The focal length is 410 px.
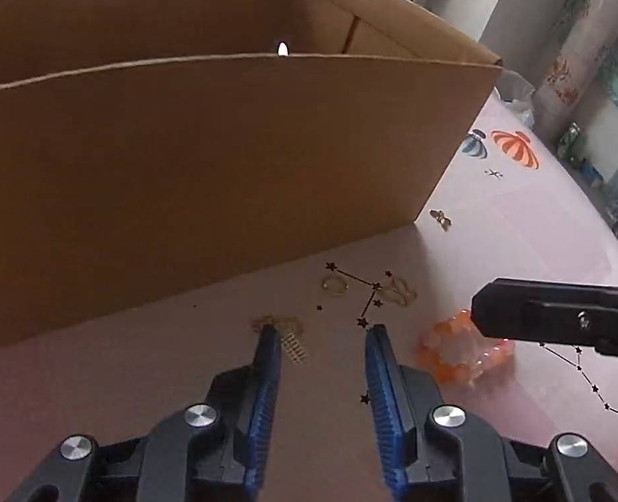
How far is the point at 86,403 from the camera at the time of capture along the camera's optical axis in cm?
13.0

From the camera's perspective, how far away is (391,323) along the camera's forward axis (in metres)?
0.191

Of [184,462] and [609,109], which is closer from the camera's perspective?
[184,462]

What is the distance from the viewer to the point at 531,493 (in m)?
0.062

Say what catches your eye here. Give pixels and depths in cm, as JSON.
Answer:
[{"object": "cardboard box", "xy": [116, 166], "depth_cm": 10.2}, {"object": "comb charm", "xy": [293, 342], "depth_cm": 17.2}]

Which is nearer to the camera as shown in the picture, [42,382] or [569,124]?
[42,382]

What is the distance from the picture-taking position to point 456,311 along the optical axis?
8.15 inches

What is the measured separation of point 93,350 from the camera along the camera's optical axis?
14.4 centimetres

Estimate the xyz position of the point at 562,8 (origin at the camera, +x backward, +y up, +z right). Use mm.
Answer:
(-1326, 1070, 1116)

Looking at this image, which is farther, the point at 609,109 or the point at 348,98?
the point at 609,109

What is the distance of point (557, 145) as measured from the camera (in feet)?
4.932

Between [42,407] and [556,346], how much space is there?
0.260m

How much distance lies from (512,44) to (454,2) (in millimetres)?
307

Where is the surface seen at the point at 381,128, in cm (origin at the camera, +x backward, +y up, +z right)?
(-15.0, 4.7, 2.8)

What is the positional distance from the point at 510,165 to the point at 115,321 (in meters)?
0.343

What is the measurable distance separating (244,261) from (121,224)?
6.7cm

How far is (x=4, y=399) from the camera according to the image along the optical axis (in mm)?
119

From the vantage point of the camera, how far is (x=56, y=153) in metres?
0.087
